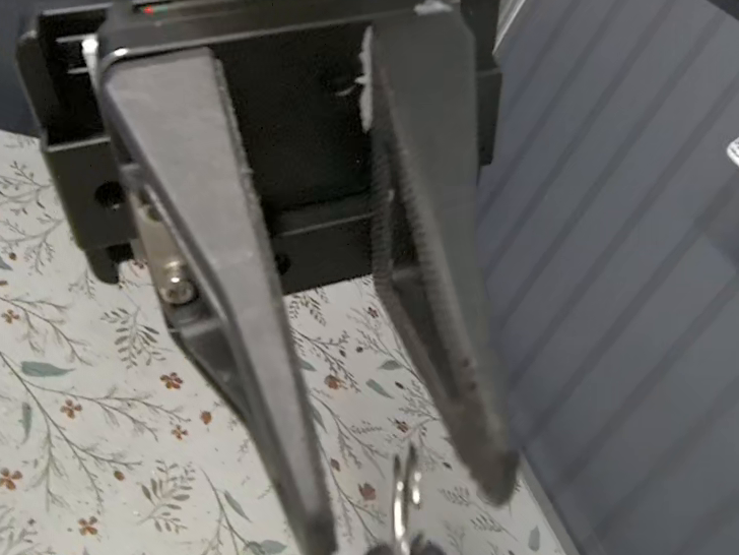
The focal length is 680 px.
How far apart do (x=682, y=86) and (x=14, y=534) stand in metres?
0.62

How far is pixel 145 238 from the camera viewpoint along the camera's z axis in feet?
0.47

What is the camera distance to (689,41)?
2.033ft

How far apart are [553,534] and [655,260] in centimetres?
25.7

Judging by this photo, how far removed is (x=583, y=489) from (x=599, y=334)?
14.0cm

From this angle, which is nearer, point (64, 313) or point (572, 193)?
point (64, 313)

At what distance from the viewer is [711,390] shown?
582mm

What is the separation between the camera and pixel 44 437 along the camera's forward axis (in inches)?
18.74

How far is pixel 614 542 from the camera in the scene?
64.8 centimetres

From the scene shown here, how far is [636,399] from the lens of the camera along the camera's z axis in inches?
25.25

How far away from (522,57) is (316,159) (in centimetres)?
71.5

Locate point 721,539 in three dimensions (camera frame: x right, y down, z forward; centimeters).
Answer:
(28.8, 19.7, 56.7)

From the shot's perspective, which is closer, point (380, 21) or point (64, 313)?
point (380, 21)

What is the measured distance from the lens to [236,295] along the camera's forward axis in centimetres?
10.7

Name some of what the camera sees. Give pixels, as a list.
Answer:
- small ring (404, 499)

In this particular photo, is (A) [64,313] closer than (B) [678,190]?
Yes

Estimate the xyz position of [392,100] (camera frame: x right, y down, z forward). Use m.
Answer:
(0.004, -0.032, 0.126)

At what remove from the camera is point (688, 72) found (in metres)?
0.62
